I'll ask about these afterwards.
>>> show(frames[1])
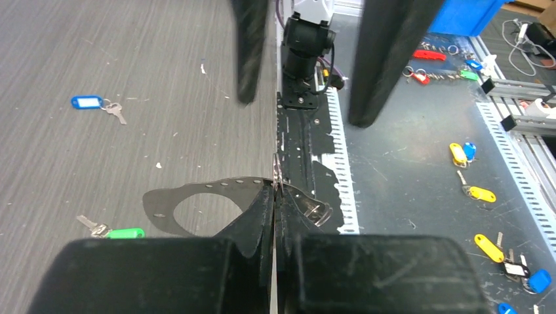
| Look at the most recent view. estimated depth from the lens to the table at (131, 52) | 56.8 centimetres |
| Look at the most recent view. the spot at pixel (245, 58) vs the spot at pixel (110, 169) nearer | the spot at pixel (245, 58) |
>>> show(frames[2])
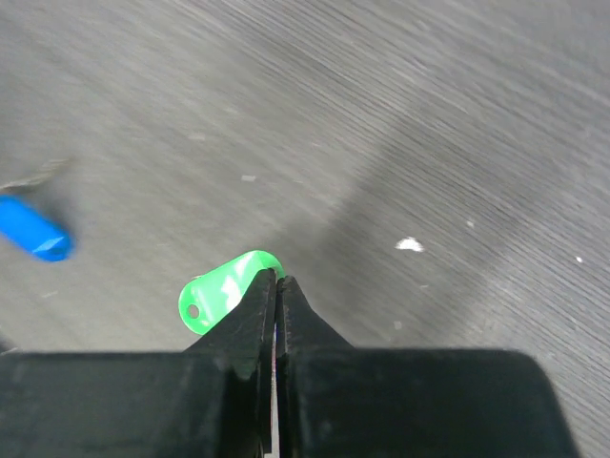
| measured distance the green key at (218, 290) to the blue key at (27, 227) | 12.5 centimetres |
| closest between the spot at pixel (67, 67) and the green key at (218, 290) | the green key at (218, 290) |
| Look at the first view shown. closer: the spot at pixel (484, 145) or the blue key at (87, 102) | the blue key at (87, 102) |
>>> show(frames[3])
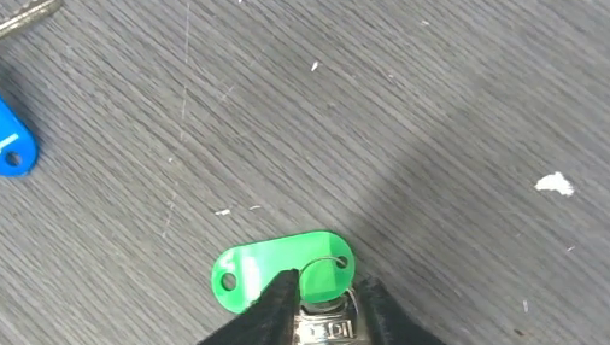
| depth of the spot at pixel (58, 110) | 19.5 centimetres |
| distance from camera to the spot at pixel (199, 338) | 17.5 centimetres |
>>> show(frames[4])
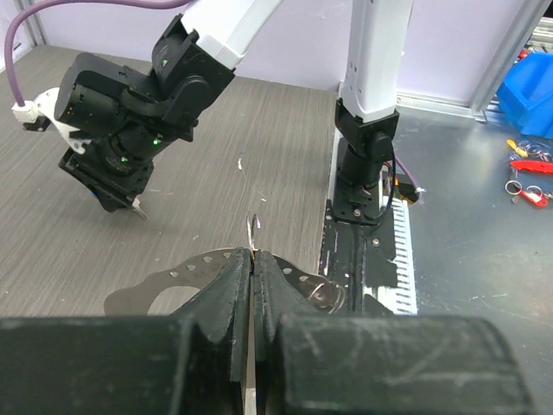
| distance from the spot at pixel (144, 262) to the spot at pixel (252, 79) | 51.2 centimetres |
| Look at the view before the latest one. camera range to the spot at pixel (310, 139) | 17.1 centimetres |
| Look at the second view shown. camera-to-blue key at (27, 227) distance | 20.5 centimetres |
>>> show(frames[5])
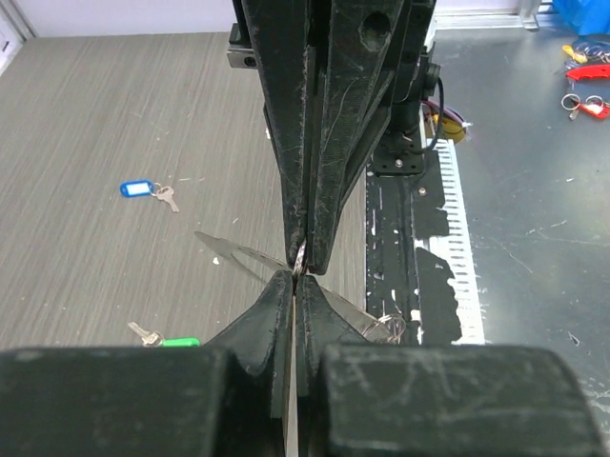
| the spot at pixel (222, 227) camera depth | 55.7 centimetres |
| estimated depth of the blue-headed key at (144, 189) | 59.5 centimetres |
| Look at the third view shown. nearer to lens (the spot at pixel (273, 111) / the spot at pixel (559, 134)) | the spot at pixel (559, 134) |
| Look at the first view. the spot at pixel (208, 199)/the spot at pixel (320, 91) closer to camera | the spot at pixel (208, 199) |
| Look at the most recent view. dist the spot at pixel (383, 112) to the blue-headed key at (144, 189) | 50.2 centimetres |
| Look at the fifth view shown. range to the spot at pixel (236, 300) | 49.7 centimetres |
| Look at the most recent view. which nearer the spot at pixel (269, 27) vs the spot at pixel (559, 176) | the spot at pixel (269, 27) |
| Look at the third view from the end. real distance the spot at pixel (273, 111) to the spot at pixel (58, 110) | 8.0 centimetres |
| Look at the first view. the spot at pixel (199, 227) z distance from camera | 40.8 centimetres |
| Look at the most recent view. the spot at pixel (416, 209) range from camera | 54.8 centimetres |
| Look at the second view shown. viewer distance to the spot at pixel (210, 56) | 19.9 centimetres |
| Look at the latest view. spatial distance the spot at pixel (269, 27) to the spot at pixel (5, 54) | 98.4 centimetres |
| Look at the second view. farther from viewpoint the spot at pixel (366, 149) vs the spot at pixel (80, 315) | the spot at pixel (80, 315) |
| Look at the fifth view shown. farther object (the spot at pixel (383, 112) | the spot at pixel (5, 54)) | the spot at pixel (5, 54) |
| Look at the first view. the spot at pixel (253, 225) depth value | 9.4 centimetres |
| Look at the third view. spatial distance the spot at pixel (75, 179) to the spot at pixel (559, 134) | 16.3 centimetres |
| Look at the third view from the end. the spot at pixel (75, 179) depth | 19.1 centimetres |
